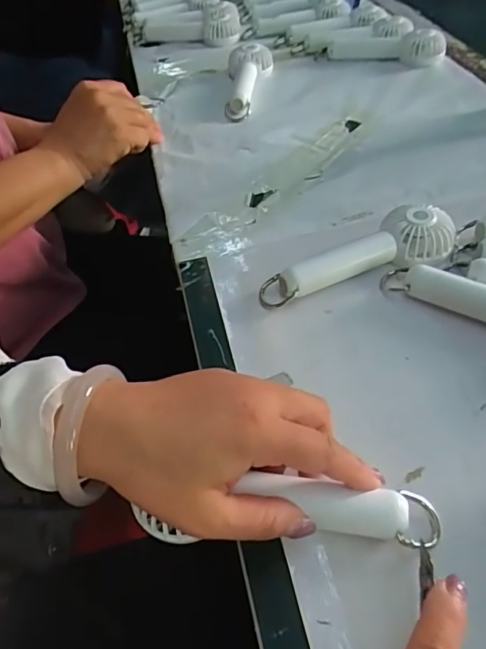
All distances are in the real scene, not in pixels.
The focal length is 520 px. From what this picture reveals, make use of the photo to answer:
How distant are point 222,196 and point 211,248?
0.078 m

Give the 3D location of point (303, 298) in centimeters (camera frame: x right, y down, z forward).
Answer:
(4.7, -2.0, 39.7)

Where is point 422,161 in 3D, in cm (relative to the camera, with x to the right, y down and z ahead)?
(17.6, -16.0, 50.9)

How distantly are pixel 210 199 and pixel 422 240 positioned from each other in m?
0.204

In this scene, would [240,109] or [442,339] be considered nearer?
[442,339]

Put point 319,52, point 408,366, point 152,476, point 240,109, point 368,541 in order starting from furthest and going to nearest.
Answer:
point 319,52 → point 240,109 → point 408,366 → point 368,541 → point 152,476

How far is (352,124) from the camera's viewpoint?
22.90 inches

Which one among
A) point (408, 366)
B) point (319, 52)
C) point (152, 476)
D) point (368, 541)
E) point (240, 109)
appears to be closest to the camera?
point (152, 476)

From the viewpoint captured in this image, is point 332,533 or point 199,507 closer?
point 199,507

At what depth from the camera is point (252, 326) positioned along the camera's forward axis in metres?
0.387

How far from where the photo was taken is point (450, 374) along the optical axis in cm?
34.2

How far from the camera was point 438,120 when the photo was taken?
0.568 meters

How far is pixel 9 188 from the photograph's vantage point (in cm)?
45.5

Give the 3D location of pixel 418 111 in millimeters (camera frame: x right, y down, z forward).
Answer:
(200, -242, 588)

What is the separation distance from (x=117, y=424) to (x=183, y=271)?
0.703 feet

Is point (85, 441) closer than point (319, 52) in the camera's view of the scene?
Yes

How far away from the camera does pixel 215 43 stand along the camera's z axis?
782 millimetres

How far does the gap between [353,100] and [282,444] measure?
514mm

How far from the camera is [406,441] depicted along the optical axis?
12.39 inches

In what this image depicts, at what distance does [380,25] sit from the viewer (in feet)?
2.331

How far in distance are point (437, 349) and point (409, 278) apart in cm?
6.2

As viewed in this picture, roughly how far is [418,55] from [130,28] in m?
0.450

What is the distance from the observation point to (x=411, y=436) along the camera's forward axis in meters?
0.317
